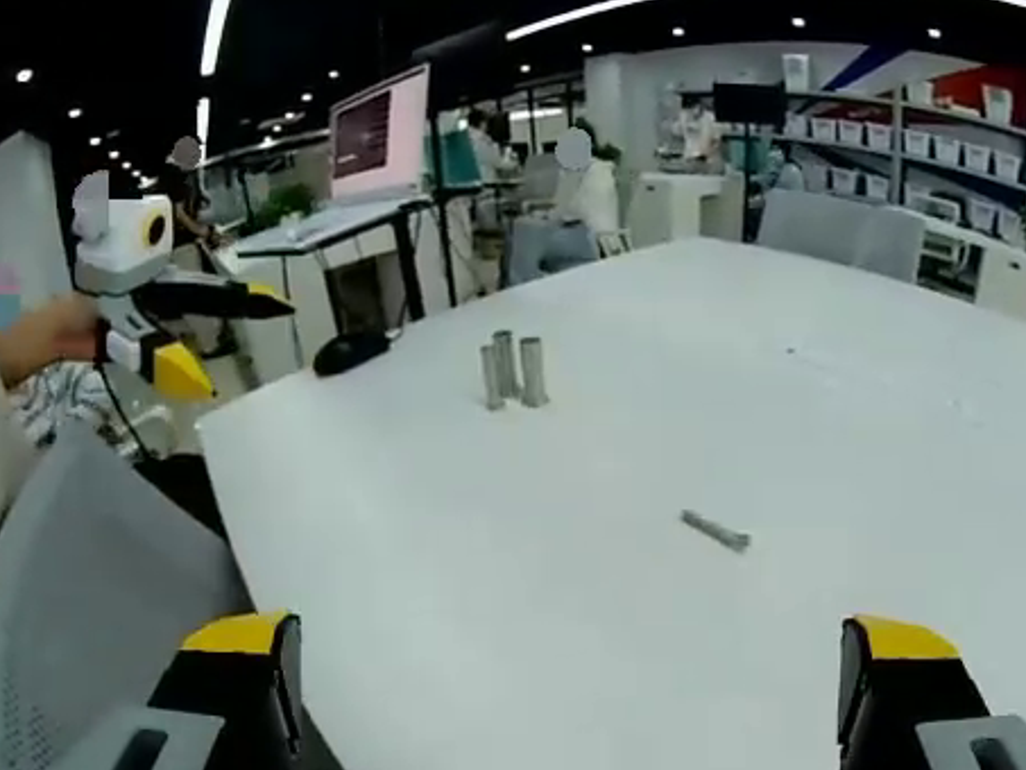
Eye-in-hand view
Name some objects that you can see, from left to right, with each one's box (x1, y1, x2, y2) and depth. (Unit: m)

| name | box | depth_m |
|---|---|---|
| black computer mouse | [313, 331, 392, 376] | 0.570 |
| computer monitor | [328, 66, 428, 199] | 0.745 |
| small metal cylinder | [494, 331, 521, 399] | 0.454 |
| small metal cylinder | [521, 337, 548, 408] | 0.452 |
| white storage bin | [781, 54, 811, 93] | 3.780 |

